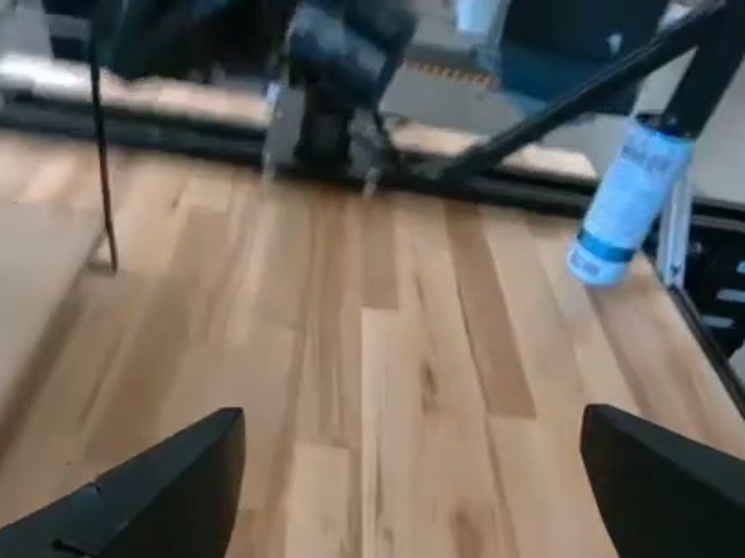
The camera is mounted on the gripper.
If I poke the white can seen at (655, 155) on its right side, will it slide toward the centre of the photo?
yes
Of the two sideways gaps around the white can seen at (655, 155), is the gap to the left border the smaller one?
no
